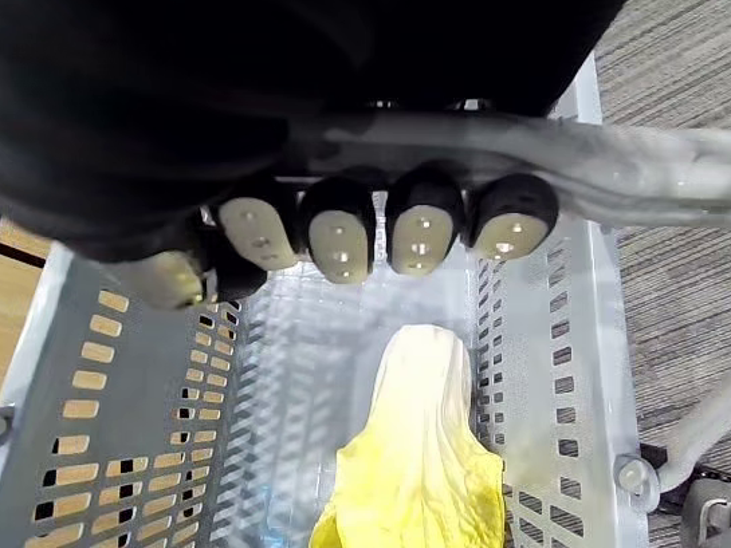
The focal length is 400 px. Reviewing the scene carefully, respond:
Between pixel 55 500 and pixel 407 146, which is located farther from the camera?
pixel 55 500

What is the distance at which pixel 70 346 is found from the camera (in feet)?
0.55

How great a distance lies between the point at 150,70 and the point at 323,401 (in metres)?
0.30

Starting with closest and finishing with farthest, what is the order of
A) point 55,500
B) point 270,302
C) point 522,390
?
point 55,500, point 522,390, point 270,302

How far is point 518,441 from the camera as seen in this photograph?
0.23 meters

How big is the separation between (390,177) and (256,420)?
0.28m

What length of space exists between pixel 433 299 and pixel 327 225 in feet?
0.94

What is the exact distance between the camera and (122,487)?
203mm

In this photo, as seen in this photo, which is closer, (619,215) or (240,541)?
(619,215)

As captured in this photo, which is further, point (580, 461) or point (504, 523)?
point (504, 523)

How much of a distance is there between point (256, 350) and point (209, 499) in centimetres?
11.4

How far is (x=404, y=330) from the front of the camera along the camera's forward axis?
0.955 ft

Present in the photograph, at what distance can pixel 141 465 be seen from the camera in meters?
0.22

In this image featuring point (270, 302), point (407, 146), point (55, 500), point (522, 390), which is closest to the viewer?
point (407, 146)

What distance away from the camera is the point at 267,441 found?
0.31 m

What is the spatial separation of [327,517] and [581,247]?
0.723ft

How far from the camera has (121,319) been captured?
19.8cm

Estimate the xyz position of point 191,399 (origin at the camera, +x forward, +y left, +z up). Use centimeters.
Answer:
(28.3, 12.6, -9.1)

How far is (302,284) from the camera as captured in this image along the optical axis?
1.188ft

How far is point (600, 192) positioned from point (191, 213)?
78 millimetres

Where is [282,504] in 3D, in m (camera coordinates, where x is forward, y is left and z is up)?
(0.295, 0.062, -0.173)

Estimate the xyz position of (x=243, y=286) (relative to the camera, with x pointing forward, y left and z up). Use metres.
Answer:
(0.097, 0.030, -0.003)

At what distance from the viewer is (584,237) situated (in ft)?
0.58
